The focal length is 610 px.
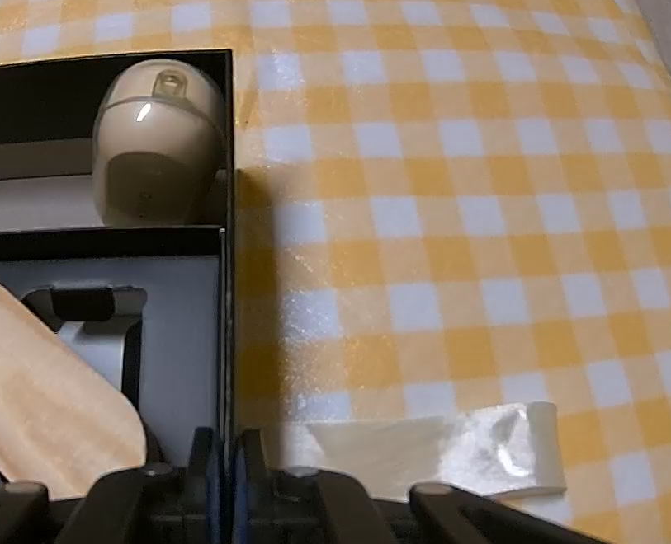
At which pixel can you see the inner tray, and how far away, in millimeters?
(85, 249), 204 millimeters

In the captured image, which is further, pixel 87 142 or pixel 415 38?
pixel 415 38

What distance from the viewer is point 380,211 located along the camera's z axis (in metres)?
0.278

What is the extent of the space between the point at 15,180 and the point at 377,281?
6.30 inches

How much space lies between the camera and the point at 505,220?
0.943 ft

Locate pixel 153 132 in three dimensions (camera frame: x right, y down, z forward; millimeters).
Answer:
(-60, -47, 199)

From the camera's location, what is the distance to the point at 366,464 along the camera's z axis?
23.1cm

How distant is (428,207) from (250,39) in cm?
12.6

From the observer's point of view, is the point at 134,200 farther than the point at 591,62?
No

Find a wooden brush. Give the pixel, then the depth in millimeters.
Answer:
[28, 386], 157 millimeters

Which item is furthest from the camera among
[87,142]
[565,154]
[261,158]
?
[565,154]

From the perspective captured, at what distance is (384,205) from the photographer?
0.279 m

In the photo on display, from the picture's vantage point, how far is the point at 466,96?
12.28 inches

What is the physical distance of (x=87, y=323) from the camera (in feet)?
0.674

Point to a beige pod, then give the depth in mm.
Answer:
(158, 157), 203 mm

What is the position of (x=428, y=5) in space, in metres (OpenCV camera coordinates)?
(0.058, -0.153, 0.334)

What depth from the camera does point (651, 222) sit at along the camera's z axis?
303 millimetres

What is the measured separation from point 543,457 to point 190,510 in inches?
7.49

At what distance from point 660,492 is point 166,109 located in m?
0.262

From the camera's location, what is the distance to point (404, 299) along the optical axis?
10.36 inches
